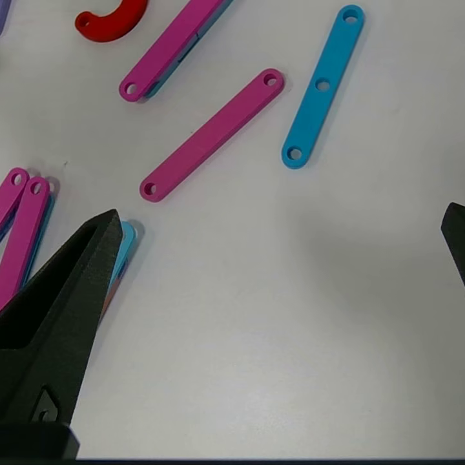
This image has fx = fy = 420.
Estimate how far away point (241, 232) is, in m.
0.282
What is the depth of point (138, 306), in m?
0.291
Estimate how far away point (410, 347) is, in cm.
24.5
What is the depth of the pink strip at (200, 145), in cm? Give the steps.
Physical size ≈ 12.8 cm
Endpoints: (143, 198), (280, 73)
Size in pixels = √((280 - 143)² + (198 - 73)²) = 185 px
Depth = focal length · physical size / size in pixels = 420 · 12.8 / 185 = 29.1 cm
